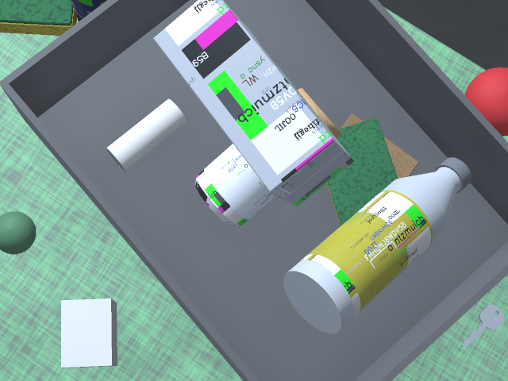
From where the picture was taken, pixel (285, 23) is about 91.2 cm away.
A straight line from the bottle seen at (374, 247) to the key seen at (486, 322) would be 20.9 cm long.
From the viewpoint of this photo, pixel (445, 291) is 86.8 cm away.
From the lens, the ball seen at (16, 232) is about 81.8 cm away.
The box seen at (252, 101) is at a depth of 69.2 cm.
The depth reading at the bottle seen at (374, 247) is 72.1 cm.
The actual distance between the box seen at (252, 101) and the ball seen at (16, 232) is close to 27.1 cm.
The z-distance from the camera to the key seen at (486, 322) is 86.5 cm.
